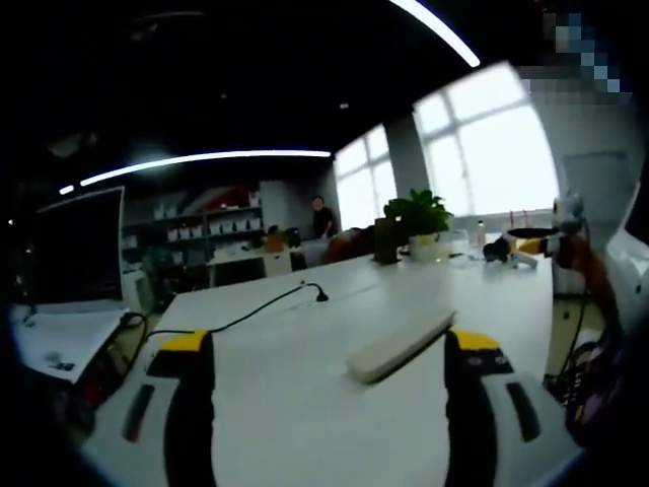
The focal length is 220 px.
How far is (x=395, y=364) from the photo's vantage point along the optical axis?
0.259 metres

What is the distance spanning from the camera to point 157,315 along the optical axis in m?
2.457

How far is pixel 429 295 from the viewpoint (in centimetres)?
52.7

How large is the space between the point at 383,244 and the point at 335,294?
530 mm

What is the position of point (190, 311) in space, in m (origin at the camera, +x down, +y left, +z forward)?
(0.243, 0.484, 0.588)

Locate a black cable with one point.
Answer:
(266, 304)

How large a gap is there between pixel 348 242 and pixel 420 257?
791 mm

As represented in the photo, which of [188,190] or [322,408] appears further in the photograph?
[188,190]

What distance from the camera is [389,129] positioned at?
3.025 metres

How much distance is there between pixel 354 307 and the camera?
53.9 cm

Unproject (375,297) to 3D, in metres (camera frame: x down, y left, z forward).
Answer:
(0.164, -0.132, 0.596)

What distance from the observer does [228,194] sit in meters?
4.599

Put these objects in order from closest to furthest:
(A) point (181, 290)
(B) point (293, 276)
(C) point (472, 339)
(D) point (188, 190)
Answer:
(C) point (472, 339) < (B) point (293, 276) < (A) point (181, 290) < (D) point (188, 190)

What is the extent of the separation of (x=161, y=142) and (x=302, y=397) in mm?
3691

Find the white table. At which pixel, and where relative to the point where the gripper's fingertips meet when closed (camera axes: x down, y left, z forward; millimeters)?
(304, 406), offset (155, 29, 81)

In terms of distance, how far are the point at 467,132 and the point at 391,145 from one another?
1.317 metres

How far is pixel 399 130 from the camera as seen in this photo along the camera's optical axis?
113.41 inches

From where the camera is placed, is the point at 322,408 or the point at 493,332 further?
the point at 493,332

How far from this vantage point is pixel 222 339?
404mm
